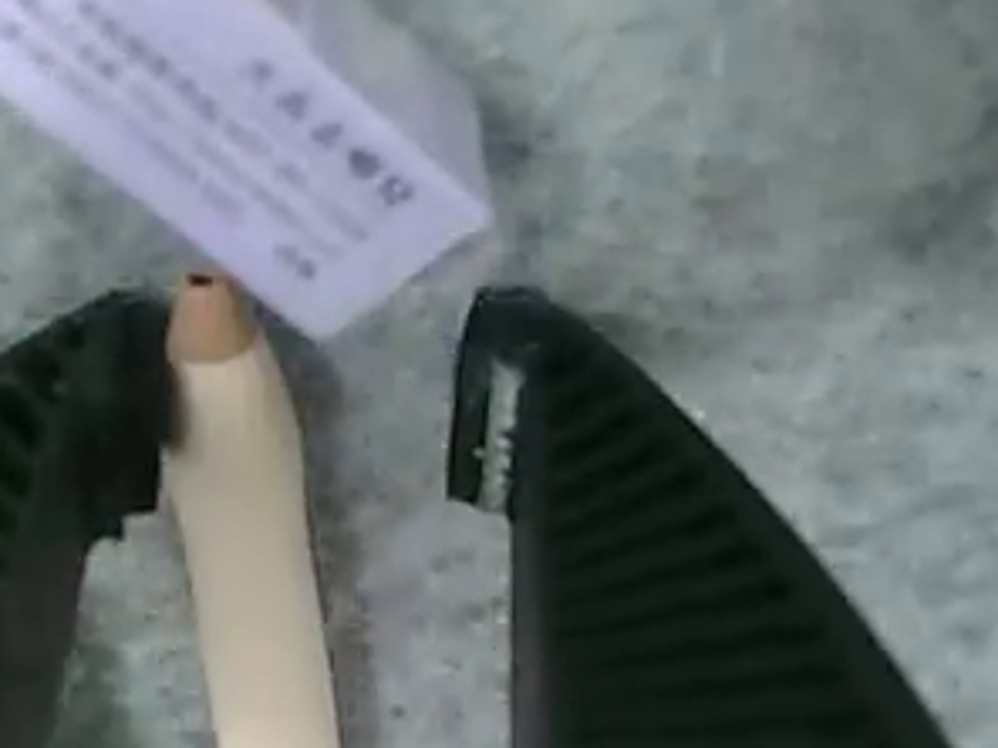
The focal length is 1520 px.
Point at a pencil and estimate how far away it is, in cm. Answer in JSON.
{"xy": [237, 503], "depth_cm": 13.3}
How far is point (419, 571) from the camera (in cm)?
14.8
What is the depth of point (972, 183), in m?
0.118
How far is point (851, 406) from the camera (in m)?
0.132
